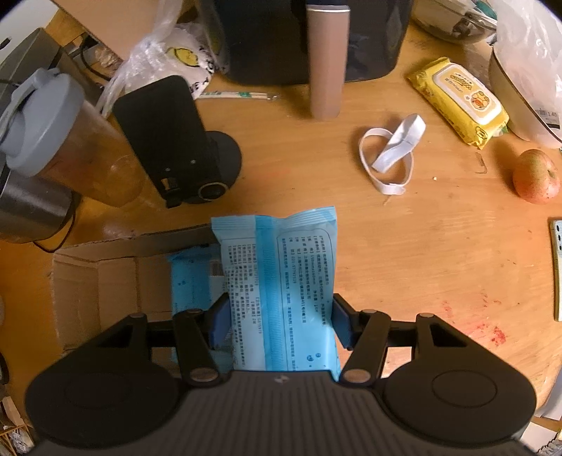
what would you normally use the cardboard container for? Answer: it's normally used for storing or carrying things.
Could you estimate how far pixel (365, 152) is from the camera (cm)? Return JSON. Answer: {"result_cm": 27.0}
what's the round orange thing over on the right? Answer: a piece of fruit, maybe an orange
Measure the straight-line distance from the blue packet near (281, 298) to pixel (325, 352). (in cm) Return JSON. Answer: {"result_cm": 3.7}
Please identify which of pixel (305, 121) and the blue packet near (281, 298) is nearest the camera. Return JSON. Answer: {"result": "blue packet near (281, 298)"}
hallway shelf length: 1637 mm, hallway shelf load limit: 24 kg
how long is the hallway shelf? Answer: the hallway shelf is 1637 mm long.
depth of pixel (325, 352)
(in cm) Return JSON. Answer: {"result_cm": 12.5}
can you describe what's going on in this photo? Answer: a black gripper is holding a pale packet with a blue stripe over an open cardboard box on a wooden surface. around it there's a mix of clutter, including a black stand, a white strap and some clear plastic.
